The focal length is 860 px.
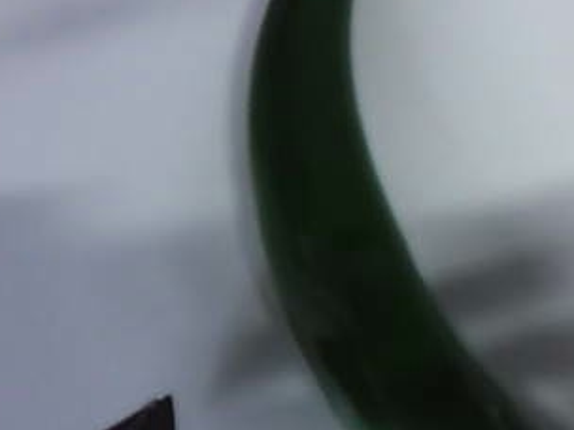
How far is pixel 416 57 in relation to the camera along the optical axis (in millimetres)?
160

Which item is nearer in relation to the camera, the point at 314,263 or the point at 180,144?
the point at 314,263

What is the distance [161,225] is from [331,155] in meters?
0.039

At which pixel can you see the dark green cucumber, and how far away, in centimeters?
[335,214], 13.3 centimeters

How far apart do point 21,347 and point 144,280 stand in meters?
0.023

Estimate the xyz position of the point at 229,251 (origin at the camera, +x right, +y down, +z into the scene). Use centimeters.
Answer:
(-1.0, 0.7, 15.9)

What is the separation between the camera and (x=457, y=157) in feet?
0.519

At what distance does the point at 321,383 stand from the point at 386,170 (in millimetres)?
43

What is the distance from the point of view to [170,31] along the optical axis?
16.1 cm

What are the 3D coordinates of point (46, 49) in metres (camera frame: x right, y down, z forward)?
(-0.042, -0.029, 0.160)

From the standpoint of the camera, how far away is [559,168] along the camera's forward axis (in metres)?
0.160

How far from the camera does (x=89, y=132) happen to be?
16.0 centimetres

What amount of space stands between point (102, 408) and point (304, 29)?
0.244ft

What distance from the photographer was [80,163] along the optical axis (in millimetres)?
159

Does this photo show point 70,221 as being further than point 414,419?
Yes

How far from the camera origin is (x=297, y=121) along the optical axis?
0.450 ft

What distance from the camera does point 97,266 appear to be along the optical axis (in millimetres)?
158

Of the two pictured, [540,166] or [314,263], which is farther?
[540,166]
